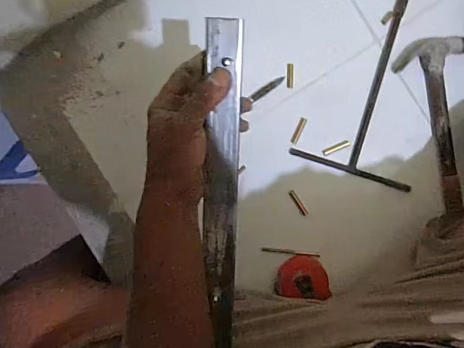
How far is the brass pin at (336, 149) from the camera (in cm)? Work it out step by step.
Edges: (322, 154), (350, 141)
Physical span ≈ 4.7 cm
Span in the image = sqrt((350 - 322)^2 + (154 - 141)^2) = 31 px
Focal length ≈ 390 px
Distance = focal length * physical span / span in the image = 390 * 4.7 / 31 = 59.1 cm
